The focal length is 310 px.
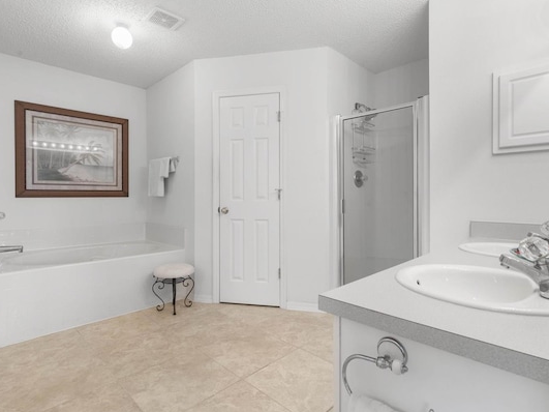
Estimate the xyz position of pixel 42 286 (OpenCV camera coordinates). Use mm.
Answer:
(-1736, 600, 2298)

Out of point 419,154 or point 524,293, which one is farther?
point 419,154

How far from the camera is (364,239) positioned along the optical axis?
9.88ft

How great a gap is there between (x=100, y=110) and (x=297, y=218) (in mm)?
2561

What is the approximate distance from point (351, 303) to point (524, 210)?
5.23 ft

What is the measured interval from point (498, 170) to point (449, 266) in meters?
1.14

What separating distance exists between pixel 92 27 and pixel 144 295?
2.29 metres

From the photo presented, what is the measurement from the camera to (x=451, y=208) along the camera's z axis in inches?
79.6

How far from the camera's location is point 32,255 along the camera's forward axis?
9.66 ft

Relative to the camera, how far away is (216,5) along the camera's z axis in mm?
2209

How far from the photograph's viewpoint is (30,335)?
87.5 inches

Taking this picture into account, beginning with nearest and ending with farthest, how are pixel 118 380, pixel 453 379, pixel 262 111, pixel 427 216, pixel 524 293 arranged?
pixel 453 379
pixel 524 293
pixel 118 380
pixel 427 216
pixel 262 111

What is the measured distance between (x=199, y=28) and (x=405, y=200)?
2.24m

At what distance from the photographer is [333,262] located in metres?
2.86

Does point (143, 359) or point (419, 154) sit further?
point (419, 154)

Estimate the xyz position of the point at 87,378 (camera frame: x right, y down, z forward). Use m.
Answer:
(-1.06, 0.97, 1.74)

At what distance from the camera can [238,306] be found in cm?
289

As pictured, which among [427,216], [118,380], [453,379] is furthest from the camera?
[427,216]

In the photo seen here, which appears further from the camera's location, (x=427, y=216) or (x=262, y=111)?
(x=262, y=111)

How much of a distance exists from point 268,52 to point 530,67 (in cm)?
198

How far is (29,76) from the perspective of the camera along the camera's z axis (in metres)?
3.00

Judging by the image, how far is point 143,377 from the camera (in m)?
1.75

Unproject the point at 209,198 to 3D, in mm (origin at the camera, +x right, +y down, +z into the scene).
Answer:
(-638, -76, 3029)
